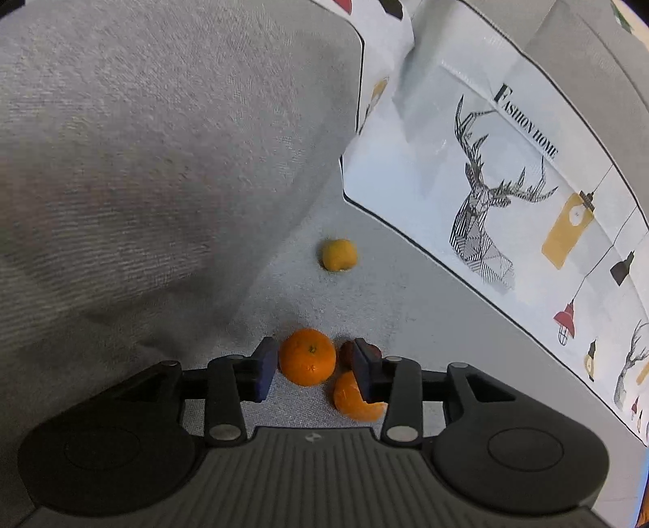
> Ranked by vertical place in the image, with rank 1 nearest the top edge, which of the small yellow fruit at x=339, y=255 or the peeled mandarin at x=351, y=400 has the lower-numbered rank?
the small yellow fruit
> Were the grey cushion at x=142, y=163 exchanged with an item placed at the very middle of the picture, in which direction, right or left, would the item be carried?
left
